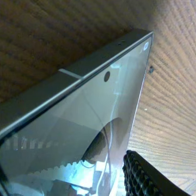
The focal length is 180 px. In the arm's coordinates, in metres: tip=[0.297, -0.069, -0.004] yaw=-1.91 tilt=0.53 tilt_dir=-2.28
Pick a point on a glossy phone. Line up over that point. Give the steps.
Glossy phone: pixel (72, 125)
Where the gripper would land: (82, 160)
Error right in the picture ≈ -0.006 m
Error up in the picture ≈ 0.032 m
Picture right, in the arm's axes = (cos(yaw), sin(yaw)) = (cos(-1.91), sin(-1.91)) = (-0.333, -0.943)
Picture up, in the arm's axes = (-sin(yaw), cos(yaw)) = (0.943, -0.333)
Move = error right × picture right + error up × picture up = -0.006 × (-0.333, -0.943) + 0.032 × (0.943, -0.333) = (0.032, -0.005) m
Goal = tip + move = (0.297, -0.069) + (0.032, -0.005) = (0.329, -0.074) m
Distance to move = √(0.032² + (-0.005)²) = 0.032 m
Lined up to begin with (within 0.02 m)? 0.032 ≥ 0.02, so no
